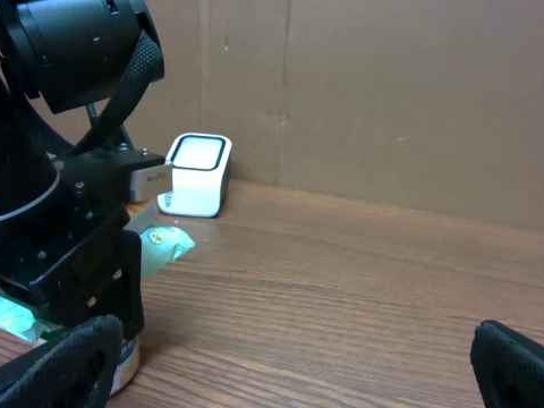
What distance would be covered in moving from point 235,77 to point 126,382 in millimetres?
467

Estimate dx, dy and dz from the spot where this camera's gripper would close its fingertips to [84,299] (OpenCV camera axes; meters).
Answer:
(-0.109, 0.018, 0.115)

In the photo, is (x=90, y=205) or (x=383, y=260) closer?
(x=90, y=205)

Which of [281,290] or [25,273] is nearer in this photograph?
[25,273]

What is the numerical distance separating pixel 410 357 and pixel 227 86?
1.583 feet

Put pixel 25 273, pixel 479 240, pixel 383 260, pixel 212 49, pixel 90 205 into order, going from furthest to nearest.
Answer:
pixel 212 49
pixel 479 240
pixel 383 260
pixel 90 205
pixel 25 273

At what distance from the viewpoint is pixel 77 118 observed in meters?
0.730

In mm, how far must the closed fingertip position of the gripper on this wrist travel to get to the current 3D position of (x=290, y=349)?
245

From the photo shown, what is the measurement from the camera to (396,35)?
504 mm

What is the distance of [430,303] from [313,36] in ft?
1.317

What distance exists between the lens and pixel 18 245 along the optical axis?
19.3 centimetres

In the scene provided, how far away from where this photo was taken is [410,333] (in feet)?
1.118

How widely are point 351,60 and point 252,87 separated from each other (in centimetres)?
16.4

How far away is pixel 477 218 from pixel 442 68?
24.1cm

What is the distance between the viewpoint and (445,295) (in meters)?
0.395

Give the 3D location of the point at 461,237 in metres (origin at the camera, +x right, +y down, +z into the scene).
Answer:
(0.275, 0.048, 0.513)

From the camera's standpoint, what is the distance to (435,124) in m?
0.533

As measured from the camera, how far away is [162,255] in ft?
0.879

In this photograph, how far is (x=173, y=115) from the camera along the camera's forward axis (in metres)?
0.661

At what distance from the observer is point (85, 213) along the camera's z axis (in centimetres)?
21.1

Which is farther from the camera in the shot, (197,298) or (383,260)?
(383,260)

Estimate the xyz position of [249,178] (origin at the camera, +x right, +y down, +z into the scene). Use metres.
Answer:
(-0.038, -0.046, 0.663)

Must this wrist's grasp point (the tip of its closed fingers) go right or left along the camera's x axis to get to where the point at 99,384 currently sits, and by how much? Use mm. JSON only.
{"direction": "left", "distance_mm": 47}

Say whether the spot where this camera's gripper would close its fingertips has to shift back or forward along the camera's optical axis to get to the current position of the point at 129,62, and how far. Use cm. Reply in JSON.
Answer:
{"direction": "forward", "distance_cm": 8.4}

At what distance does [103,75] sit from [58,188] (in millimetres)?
66

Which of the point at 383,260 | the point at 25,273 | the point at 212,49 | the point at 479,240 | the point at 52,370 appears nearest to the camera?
the point at 52,370

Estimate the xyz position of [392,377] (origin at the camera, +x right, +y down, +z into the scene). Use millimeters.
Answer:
(100, 144, 296)
